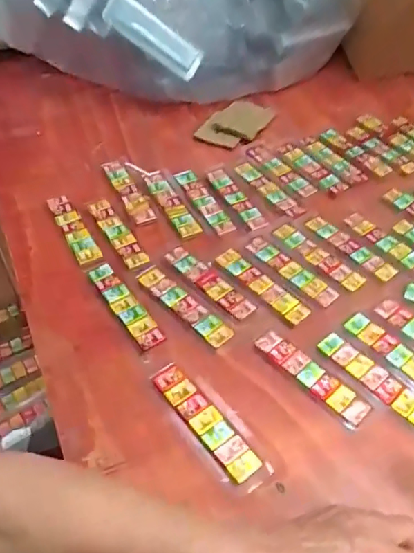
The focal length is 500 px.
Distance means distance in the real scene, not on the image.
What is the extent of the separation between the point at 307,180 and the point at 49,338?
14.67 inches

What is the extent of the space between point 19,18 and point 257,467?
0.733 m

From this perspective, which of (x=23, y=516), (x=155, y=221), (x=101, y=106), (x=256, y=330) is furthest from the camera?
(x=101, y=106)

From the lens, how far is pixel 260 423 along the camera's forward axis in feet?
1.399

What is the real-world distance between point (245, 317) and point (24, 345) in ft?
1.457

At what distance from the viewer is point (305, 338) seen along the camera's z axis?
482 mm

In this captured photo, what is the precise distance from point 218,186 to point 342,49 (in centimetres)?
37.0

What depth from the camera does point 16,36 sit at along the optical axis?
33.38 inches

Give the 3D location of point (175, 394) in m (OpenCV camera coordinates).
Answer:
(-0.027, 0.102, 0.437)

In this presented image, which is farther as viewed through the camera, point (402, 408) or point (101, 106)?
point (101, 106)

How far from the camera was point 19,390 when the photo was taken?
2.459 ft

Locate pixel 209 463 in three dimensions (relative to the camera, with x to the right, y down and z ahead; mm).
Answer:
(2, 151, 403)

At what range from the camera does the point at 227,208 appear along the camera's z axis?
24.06 inches

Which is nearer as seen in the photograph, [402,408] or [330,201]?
[402,408]

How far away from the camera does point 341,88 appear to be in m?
0.814

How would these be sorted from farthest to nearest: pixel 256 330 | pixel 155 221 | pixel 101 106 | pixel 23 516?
pixel 101 106
pixel 155 221
pixel 256 330
pixel 23 516

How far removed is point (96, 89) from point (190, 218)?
13.07 inches

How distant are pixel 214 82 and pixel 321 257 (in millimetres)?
360

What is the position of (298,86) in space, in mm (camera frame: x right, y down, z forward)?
(149, -307, 819)

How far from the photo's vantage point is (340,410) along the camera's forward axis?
42.7cm

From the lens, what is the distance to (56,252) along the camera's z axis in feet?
1.844

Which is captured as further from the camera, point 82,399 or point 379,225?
point 379,225

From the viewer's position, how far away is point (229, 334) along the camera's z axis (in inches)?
18.99
